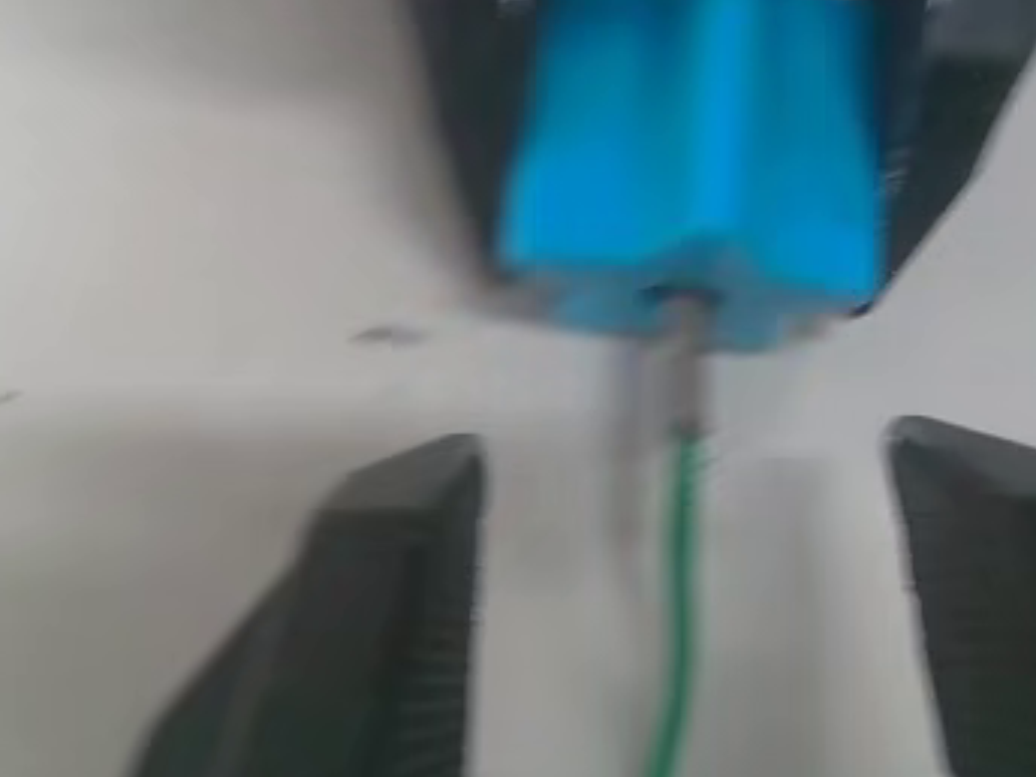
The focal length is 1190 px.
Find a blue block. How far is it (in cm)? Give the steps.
Pixel: (694, 152)
Endpoints: (530, 105), (873, 150)
Size in pixels = sqrt((873 - 530)**2 + (150 - 105)**2) = 346 px
Real size ~ 2.9 cm
Distance = focal length * real size / size in pixels = 1190 * 2.9 / 346 = 10.0 cm
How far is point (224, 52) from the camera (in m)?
0.114
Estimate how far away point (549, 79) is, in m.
0.099
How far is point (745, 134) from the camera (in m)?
0.094
